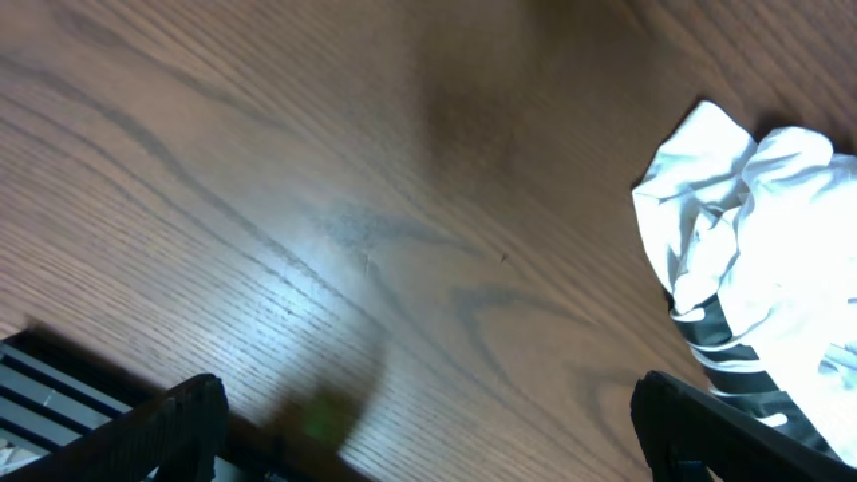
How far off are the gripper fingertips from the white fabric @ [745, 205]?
It's 30.7 centimeters.
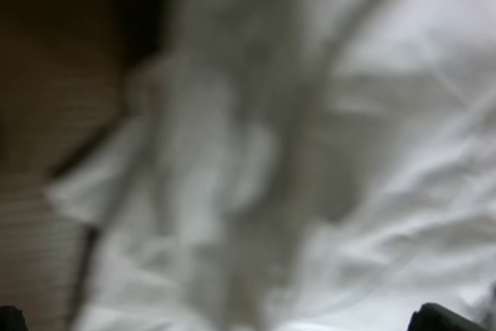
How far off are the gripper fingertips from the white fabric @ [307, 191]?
It's 4.3 centimeters.
